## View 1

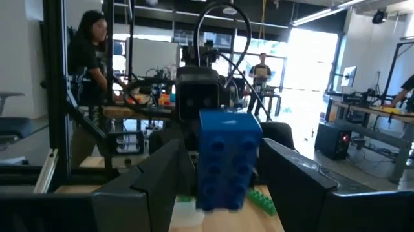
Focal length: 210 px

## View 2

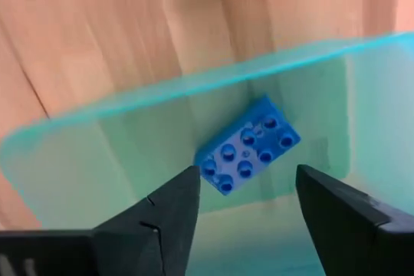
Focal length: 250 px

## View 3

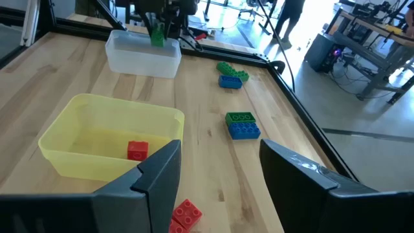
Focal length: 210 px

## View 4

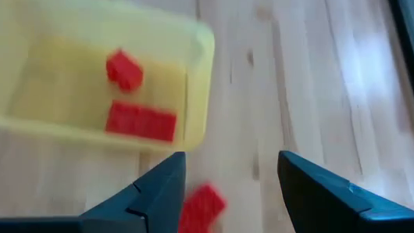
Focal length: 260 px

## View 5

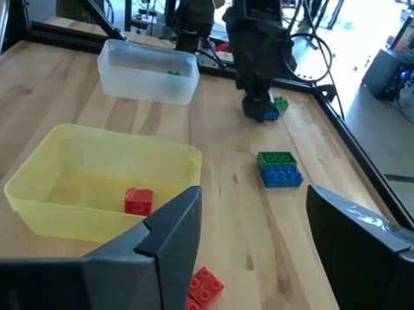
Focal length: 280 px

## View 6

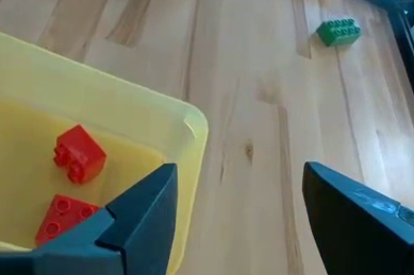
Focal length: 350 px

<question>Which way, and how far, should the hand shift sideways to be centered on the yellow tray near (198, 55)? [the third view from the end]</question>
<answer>Left by 2.7 centimetres.</answer>
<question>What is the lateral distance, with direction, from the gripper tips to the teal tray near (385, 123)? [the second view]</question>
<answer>Right by 9.8 centimetres.</answer>
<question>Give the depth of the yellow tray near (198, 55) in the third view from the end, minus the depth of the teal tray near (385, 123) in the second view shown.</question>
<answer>9.1 centimetres.</answer>
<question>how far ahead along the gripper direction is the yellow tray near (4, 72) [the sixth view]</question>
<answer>About 15.0 centimetres.</answer>
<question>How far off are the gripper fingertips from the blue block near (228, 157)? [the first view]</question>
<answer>About 0.5 centimetres.</answer>
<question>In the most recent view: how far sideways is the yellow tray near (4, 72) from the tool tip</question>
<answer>Left by 16.3 centimetres.</answer>
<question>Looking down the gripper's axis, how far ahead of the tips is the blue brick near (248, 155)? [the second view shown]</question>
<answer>About 4.6 centimetres.</answer>
